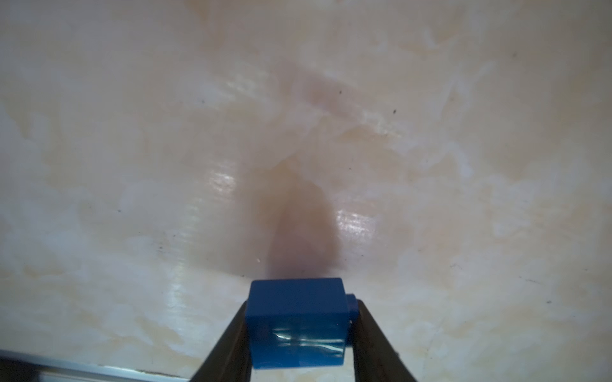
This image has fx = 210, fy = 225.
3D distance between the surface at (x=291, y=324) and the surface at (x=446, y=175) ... 8.8 cm.
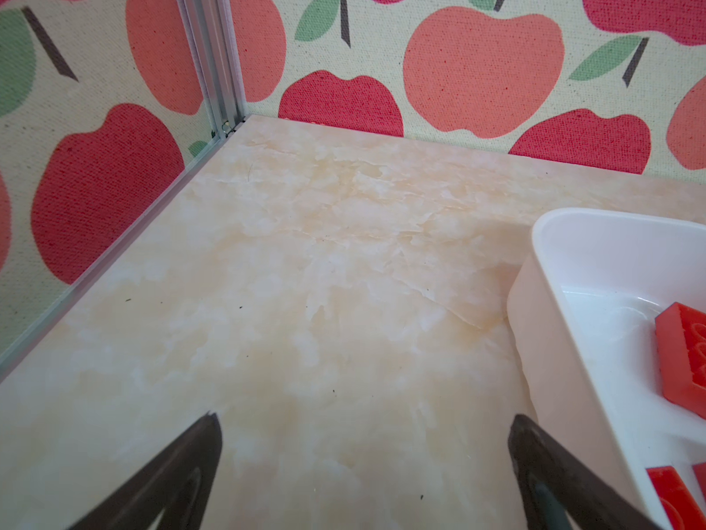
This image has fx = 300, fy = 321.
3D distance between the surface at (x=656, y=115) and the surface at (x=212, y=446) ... 54.8 cm.
